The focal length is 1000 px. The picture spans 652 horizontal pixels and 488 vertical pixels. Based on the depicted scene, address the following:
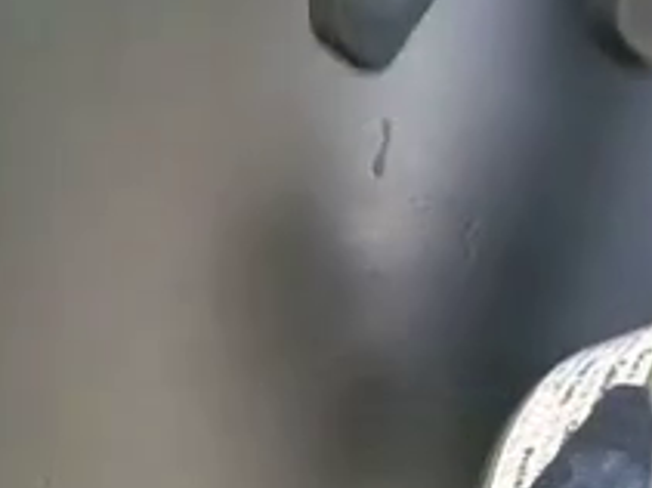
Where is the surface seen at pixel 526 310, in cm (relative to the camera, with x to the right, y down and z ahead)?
(4.3, 1.4, 20.9)

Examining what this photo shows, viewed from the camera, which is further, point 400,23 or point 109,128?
point 109,128

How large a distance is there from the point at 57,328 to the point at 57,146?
4.9 centimetres

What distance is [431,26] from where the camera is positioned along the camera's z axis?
0.269 metres

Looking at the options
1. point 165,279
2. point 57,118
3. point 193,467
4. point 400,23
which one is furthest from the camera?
point 57,118

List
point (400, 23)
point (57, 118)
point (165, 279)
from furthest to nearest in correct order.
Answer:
point (57, 118) > point (165, 279) > point (400, 23)

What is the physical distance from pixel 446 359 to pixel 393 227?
0.119ft

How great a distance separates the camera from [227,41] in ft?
0.859

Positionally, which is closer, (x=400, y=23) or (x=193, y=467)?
(x=400, y=23)

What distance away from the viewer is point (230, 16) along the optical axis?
0.880 ft

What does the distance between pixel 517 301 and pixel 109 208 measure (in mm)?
88

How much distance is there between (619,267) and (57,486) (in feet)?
0.391

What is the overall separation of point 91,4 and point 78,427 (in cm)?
12.1

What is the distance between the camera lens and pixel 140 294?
0.695 ft

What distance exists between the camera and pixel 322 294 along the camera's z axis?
21.2cm

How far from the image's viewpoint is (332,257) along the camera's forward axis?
21.8 cm

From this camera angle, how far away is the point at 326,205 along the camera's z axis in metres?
0.227

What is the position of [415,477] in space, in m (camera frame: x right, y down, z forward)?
(0.017, 0.043, 0.185)

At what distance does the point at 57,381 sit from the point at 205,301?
0.100 feet

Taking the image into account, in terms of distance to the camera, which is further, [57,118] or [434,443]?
[57,118]

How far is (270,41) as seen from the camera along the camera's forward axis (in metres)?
0.262

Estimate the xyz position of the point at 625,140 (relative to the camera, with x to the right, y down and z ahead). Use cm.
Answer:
(7.5, -2.6, 24.3)

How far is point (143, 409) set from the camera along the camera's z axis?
19.5 cm
